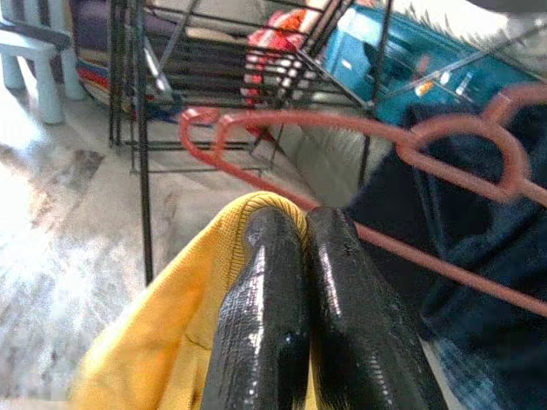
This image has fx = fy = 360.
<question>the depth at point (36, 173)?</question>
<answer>1.095 m.</answer>
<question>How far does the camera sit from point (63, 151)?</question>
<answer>It's 1.201 m away.</answer>
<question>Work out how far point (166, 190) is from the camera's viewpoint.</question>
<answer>The depth is 1.188 m.</answer>
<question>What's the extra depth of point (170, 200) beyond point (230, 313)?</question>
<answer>Around 1.096 m deeper.</answer>
